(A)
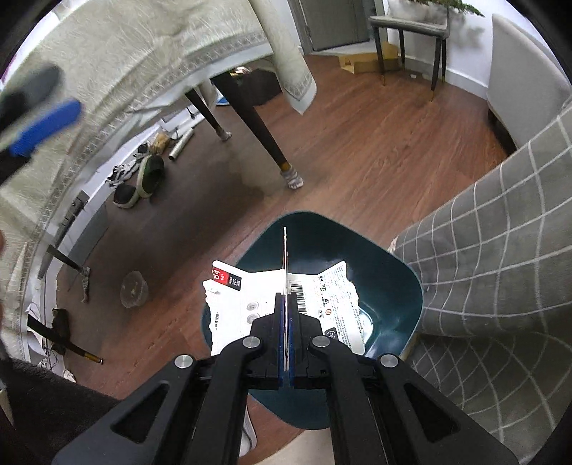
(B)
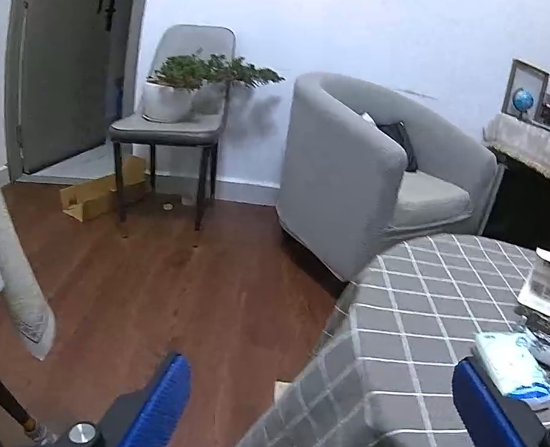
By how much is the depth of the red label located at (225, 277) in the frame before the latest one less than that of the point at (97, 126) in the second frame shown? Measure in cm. 232.3
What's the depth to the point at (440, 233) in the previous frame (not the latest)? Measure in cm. 20.7
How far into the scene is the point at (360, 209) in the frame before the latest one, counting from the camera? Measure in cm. 60.3
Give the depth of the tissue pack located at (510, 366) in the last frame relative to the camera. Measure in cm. 22.5
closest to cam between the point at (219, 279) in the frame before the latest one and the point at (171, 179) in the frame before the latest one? point at (219, 279) in the frame before the latest one
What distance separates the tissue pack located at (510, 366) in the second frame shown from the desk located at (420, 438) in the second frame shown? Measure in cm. 10.0
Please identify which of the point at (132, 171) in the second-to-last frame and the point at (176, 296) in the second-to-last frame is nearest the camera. point at (176, 296) in the second-to-last frame
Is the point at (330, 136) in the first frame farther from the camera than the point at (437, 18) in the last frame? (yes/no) no
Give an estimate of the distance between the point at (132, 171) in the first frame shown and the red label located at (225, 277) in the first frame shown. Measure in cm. 146.2
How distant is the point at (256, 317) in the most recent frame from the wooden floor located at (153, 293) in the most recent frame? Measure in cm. 33.6
